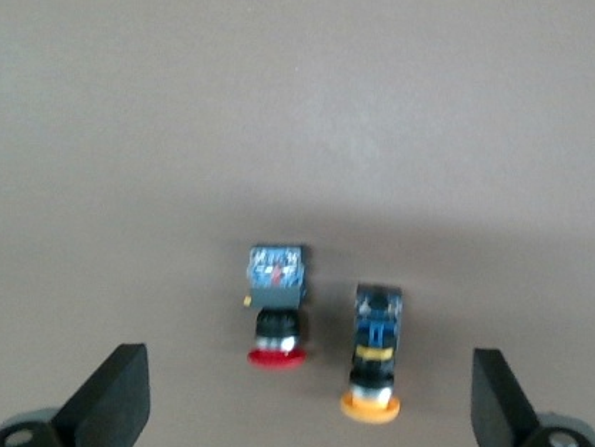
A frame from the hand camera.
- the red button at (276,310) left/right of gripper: Left.
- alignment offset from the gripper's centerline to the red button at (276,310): 1.4 inches left, 2.3 inches down.
